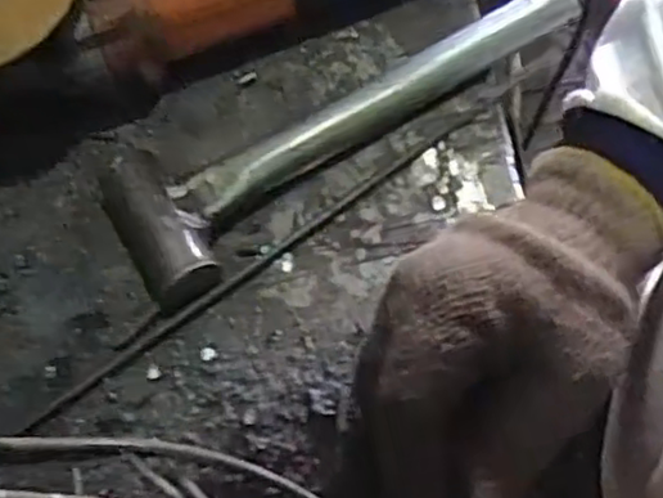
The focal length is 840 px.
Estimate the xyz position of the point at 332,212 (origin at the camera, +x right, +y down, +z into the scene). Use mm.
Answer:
(1, -17, 399)

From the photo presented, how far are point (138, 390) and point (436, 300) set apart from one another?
15.0 centimetres

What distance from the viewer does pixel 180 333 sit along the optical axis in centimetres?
38.2

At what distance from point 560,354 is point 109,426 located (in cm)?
19.4

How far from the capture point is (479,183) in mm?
399

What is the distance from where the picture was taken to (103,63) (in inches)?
14.95

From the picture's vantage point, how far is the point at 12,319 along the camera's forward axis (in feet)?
1.285

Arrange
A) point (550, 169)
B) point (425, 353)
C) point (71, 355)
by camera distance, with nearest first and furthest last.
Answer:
1. point (425, 353)
2. point (550, 169)
3. point (71, 355)

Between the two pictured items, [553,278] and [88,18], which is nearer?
[553,278]

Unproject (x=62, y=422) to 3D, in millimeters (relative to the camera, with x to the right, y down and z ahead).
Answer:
(-114, 73, 368)

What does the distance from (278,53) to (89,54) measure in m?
0.099

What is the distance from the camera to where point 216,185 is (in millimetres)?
387

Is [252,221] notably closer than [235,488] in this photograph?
No

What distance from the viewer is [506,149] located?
0.404m

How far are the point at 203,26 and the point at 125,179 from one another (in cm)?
8.0

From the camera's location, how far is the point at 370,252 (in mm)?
391

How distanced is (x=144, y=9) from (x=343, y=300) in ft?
0.514

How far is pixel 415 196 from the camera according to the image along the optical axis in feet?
1.312

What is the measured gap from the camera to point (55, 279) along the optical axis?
0.397 metres

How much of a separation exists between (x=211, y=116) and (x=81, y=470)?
0.176 metres

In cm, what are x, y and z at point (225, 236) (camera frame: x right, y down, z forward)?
(-4.9, -0.6, 39.9)

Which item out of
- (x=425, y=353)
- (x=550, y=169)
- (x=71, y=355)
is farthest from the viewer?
(x=71, y=355)
